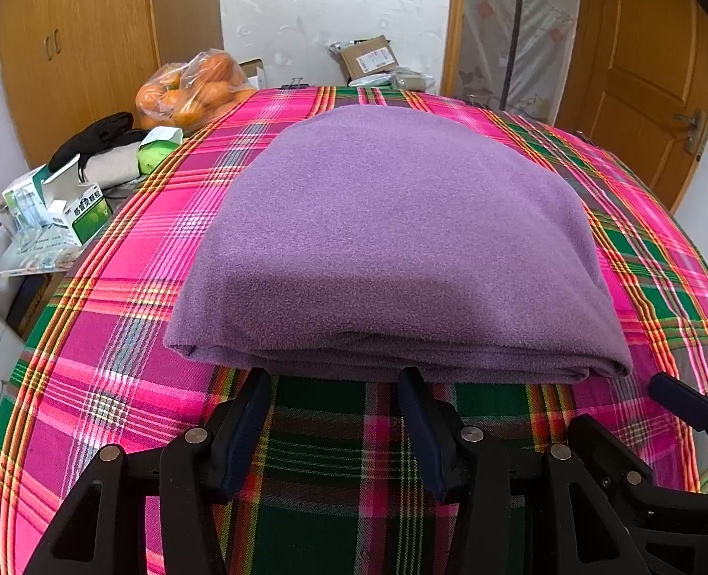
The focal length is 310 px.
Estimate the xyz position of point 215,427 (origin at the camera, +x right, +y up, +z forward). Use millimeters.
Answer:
(-41, -42, 79)

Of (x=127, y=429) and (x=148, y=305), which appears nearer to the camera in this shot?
(x=127, y=429)

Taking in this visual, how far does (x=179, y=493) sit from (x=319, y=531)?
0.06 meters

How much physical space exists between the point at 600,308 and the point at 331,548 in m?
0.16

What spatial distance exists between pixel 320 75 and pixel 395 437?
4.586 feet

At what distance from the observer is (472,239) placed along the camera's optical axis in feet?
0.41

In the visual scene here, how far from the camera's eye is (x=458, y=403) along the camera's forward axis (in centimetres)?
12.0

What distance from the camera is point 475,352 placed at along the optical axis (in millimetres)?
104

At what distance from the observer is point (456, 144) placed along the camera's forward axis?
19.8 cm

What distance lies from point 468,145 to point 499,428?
18.7 centimetres

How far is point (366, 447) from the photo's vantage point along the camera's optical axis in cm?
10.9

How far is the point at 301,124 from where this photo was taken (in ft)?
0.66

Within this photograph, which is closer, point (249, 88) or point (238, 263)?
point (238, 263)

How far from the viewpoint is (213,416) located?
8.4cm

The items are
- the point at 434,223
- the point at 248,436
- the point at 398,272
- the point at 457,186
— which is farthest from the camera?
the point at 457,186

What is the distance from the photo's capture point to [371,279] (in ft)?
0.34

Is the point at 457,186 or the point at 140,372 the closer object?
the point at 140,372

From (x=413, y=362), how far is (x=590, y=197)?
0.32 meters

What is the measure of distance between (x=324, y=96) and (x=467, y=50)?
133.4 cm

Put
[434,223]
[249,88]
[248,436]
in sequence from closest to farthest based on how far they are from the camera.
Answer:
[248,436]
[434,223]
[249,88]

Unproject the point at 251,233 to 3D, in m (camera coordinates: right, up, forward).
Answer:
(-0.039, 0.021, 0.114)

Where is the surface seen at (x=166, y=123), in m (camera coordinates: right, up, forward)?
(-0.409, 0.369, 0.524)

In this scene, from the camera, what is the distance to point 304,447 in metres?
0.11
